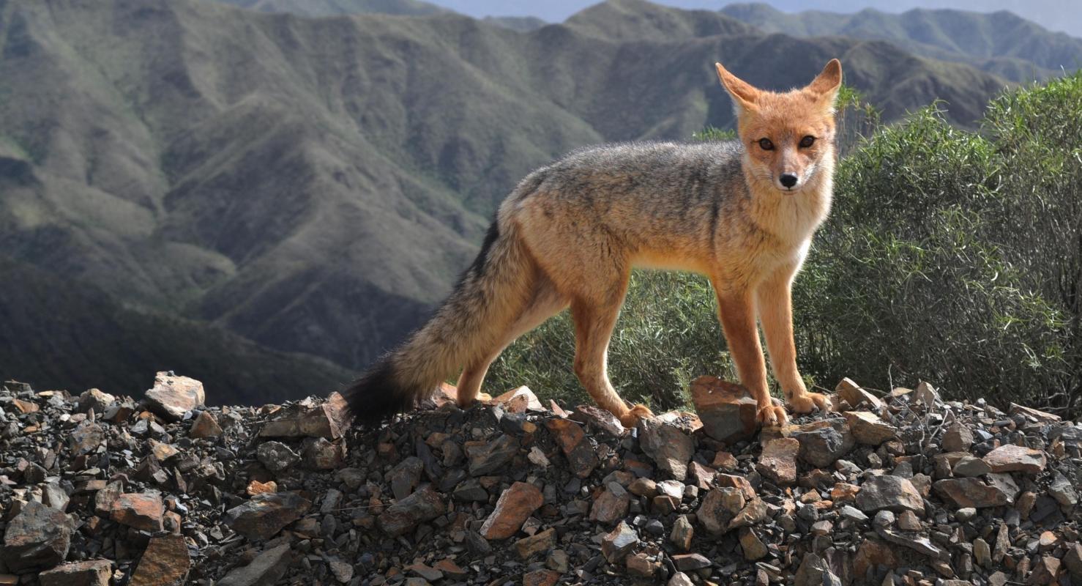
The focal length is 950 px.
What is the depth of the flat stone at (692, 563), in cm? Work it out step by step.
Opposite edges: (674, 564), (710, 560)
Actual size ≈ 20.3 cm
Size in pixels = √((710 − 674)² + (564 − 560)²) = 36 px
Depth = focal length × actual size / size in pixels = 950 × 20.3 / 36 = 535.7 cm
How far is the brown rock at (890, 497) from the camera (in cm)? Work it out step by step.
Opposite edges: (855, 497), (923, 500)
Actual size ≈ 38.8 cm
Size in pixels = √((923 − 855)² + (500 − 497)²) = 68 px
Depth = focal length × actual size / size in pixels = 950 × 38.8 / 68 = 542.1 cm
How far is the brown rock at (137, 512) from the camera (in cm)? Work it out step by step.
Opposite edges: (110, 512), (164, 512)
Actual size ≈ 34.5 cm
Size in pixels = 164 − 110 = 54 px
Depth = focal length × actual size / size in pixels = 950 × 34.5 / 54 = 606.9 cm
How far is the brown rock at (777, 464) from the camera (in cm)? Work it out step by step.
Opposite edges: (779, 437), (779, 485)
Actual size ≈ 29.5 cm
Size in pixels = 485 − 437 = 48 px
Depth = focal length × actual size / size in pixels = 950 × 29.5 / 48 = 583.9 cm
